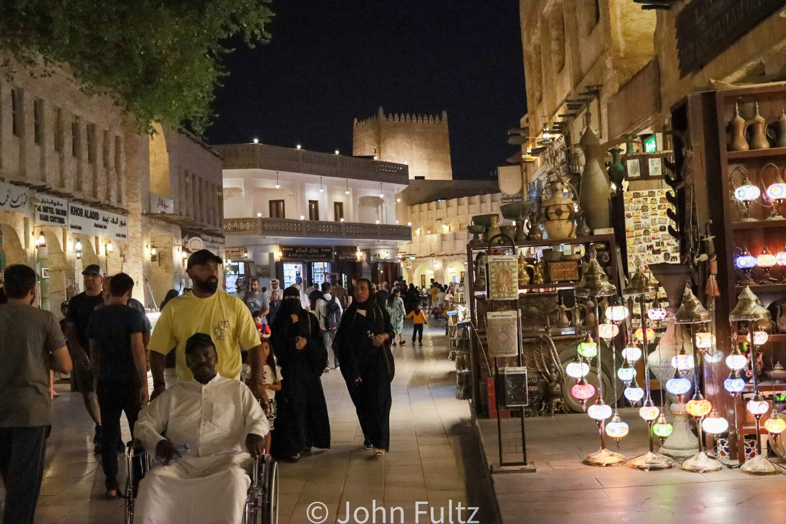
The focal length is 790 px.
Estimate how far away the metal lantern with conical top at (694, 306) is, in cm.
606.2
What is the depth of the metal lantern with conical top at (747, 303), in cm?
593.8
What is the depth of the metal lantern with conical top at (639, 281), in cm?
670.3
